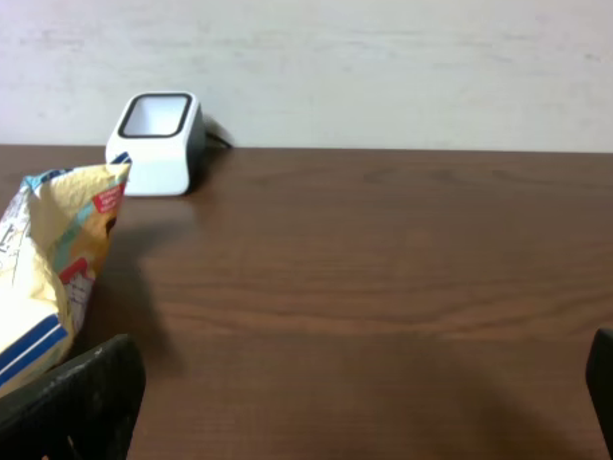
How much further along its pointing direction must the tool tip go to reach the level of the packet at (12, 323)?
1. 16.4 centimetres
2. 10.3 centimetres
2. 10.3 centimetres

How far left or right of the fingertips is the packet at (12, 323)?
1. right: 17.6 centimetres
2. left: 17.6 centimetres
2. left: 17.6 centimetres

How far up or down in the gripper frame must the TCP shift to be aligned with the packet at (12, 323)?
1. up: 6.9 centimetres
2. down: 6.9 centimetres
2. down: 6.9 centimetres

